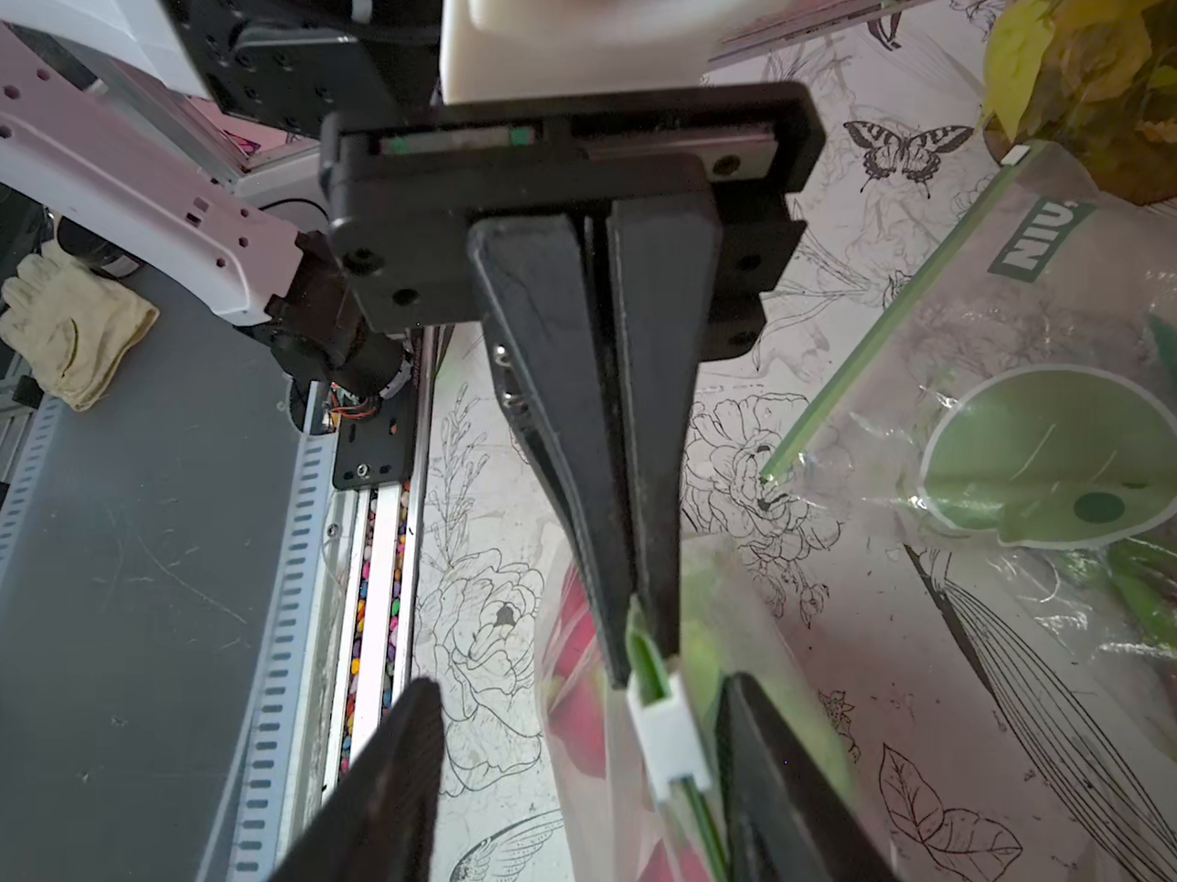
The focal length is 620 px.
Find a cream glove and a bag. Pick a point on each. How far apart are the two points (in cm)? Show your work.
Cream glove: pixel (71, 321), depth ≈ 70.1 cm
Bag: pixel (1114, 412), depth ≈ 29.2 cm
Difference across the image ≈ 83.2 cm
Depth difference = 70.1 − 29.2 = 40.9 cm
Straight-line distance = √(difference across the image² + depth difference²) = √(83.2² + 40.9²) = 92.7 cm
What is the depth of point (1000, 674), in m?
0.328
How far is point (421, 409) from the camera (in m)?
0.526
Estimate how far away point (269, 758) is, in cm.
44.3
